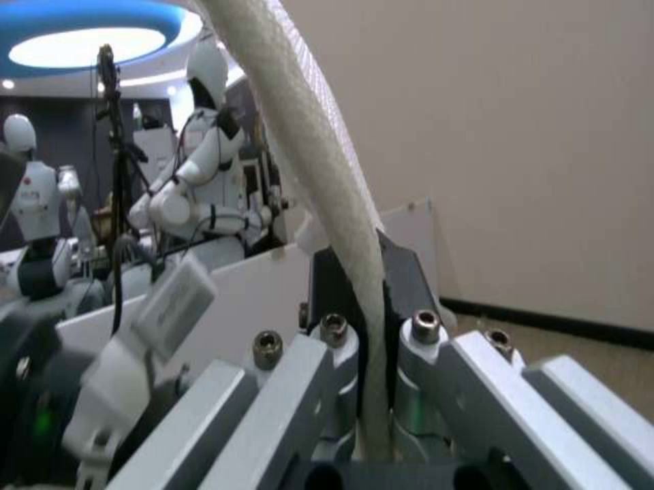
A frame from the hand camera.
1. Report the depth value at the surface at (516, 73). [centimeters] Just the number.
116.8
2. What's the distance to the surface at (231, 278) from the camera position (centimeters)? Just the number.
87.0
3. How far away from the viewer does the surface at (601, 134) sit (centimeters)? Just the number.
103.4
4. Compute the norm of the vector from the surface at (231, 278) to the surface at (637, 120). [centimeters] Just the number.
120.4
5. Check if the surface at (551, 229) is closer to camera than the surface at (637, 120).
No.
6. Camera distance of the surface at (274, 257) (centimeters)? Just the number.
95.6
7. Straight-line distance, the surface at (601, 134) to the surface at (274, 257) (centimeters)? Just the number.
104.6
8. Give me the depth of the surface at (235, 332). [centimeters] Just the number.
88.1
